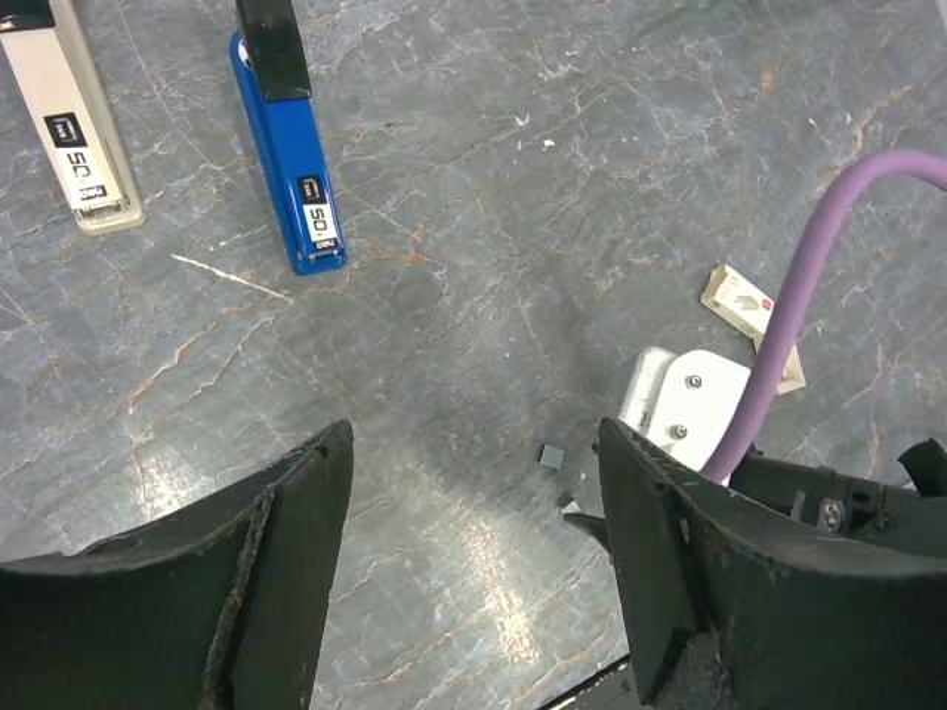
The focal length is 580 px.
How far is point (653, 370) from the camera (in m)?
0.22
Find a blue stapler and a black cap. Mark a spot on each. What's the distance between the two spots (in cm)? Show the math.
Blue stapler: at (268, 55), depth ≈ 29.5 cm
Black cap: at (268, 21), depth ≈ 29.3 cm
Difference in the image plane ≈ 1.7 cm
Depth difference = 29.5 - 29.3 = 0.2 cm
Distance = sqrt(difference in the image plane^2 + depth difference^2) = sqrt(1.7^2 + 0.2^2) = 1.7 cm
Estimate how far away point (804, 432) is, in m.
0.47
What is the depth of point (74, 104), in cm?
27.3
